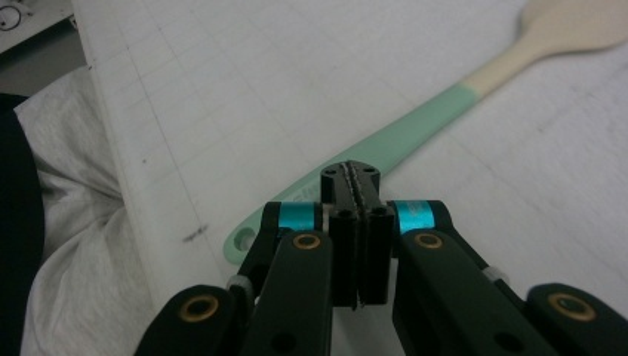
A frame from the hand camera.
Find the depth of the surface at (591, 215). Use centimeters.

It's about 9.2 centimeters away.

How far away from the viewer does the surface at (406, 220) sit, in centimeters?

7.3 centimeters, roughly.

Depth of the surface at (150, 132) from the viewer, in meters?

Around 0.156 meters.

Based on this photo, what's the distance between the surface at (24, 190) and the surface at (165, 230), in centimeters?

My estimate is 21.2 centimeters.

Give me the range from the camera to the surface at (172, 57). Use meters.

Its depth is about 0.185 meters.

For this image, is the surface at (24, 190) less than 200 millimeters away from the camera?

no

